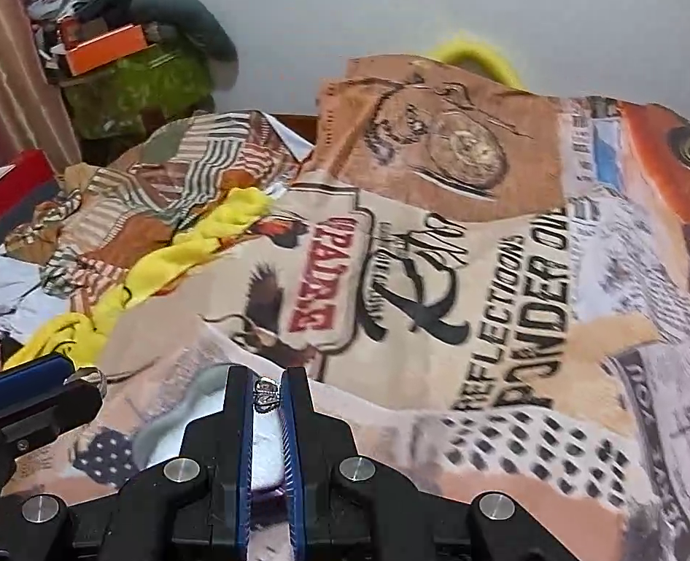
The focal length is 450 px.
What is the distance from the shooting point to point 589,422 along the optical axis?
0.770ft

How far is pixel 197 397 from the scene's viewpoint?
28.5cm

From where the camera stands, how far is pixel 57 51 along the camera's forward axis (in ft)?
4.120

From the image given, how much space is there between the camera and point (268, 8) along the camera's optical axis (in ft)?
4.597

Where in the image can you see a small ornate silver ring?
[268,396]

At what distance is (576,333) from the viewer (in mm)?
312

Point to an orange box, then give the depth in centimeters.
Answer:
(105,55), 121.5 centimeters

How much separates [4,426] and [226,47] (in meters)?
1.714

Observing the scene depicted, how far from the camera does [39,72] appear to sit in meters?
1.326

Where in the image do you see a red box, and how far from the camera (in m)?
(10, 194), 0.930 m

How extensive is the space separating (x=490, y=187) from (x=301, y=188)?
26.1 centimetres

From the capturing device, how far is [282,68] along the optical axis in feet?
5.122

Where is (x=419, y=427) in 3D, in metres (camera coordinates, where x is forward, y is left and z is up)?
(0.274, -0.050, -0.092)

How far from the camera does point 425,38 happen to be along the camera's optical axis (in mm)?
1297

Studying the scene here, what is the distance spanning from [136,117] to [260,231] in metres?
1.267

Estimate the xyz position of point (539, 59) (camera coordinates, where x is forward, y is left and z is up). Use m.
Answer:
(1.195, -0.638, 0.667)

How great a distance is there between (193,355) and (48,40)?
1.689m

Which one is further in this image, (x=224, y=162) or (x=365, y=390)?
(x=224, y=162)

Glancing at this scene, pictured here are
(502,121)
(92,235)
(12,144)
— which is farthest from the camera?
(12,144)

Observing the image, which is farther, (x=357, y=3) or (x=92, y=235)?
(x=357, y=3)
